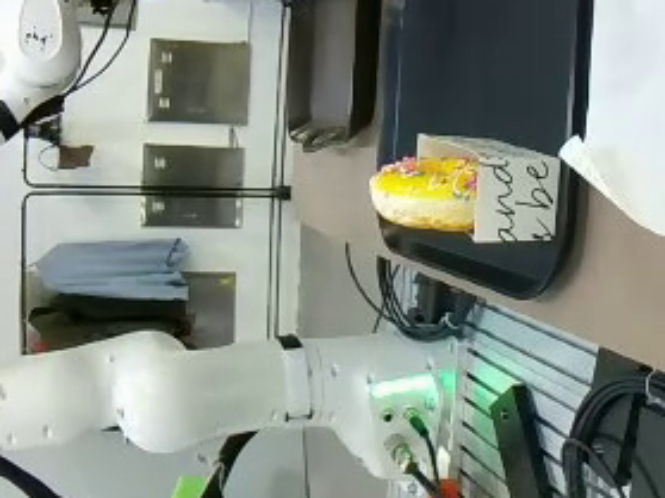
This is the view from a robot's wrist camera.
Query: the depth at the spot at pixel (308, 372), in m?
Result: About 1.073 m.
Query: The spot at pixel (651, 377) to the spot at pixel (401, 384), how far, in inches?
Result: About 17.9 in.
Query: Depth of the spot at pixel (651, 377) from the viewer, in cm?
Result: About 62.7 cm.
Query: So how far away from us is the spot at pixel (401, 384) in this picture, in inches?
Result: About 41.2 in.
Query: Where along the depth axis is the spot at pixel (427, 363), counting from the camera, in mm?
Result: About 1046 mm.
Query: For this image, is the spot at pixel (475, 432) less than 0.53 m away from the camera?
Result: Nope.
